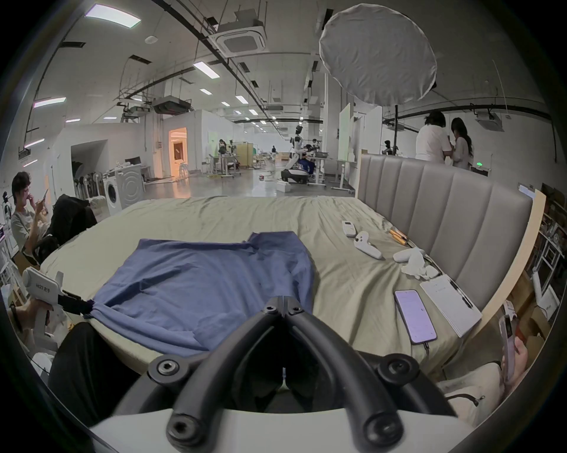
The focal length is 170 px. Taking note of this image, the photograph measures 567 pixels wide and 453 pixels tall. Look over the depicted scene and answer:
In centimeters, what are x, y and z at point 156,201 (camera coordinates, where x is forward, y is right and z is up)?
(112.8, -106.5, 20.9)

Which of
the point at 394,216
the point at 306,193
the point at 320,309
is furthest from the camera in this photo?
the point at 306,193

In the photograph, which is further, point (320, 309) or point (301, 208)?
point (301, 208)

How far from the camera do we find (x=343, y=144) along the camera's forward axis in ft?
12.374

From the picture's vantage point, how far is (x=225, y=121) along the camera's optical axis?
22.112 feet

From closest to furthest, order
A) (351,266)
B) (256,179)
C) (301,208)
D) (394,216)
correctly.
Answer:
(351,266)
(394,216)
(301,208)
(256,179)

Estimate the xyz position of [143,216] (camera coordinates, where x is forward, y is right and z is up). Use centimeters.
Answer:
(82.7, -89.5, 6.8)

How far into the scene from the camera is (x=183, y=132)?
5.886 metres

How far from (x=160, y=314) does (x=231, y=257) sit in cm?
26.9

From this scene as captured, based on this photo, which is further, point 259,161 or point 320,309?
point 259,161

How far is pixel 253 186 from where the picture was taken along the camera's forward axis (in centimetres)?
414.9

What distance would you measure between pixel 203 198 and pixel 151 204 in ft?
1.575

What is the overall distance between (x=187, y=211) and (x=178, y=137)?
7.687 metres

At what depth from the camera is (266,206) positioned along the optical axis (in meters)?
0.985

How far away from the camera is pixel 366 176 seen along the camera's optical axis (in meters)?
0.992

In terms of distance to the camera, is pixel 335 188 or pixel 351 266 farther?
pixel 335 188

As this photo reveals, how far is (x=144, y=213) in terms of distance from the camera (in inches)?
34.05

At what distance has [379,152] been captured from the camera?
2217mm

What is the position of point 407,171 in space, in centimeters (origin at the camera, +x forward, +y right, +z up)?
(60.0, 56.1, 24.9)

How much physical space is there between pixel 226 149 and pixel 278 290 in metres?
7.007

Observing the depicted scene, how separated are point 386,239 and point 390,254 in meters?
0.111

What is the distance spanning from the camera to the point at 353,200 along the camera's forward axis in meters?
1.115

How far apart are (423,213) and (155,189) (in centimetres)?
634.0
